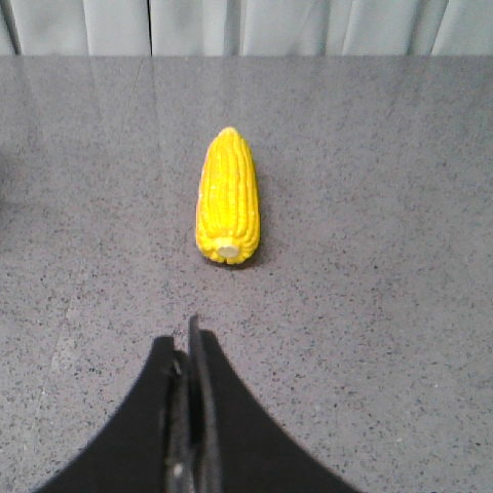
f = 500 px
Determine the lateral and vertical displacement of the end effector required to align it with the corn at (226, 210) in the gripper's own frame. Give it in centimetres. Right 3.4 cm, then down 5.0 cm
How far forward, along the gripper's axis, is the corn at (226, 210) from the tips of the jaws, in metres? 0.280 m
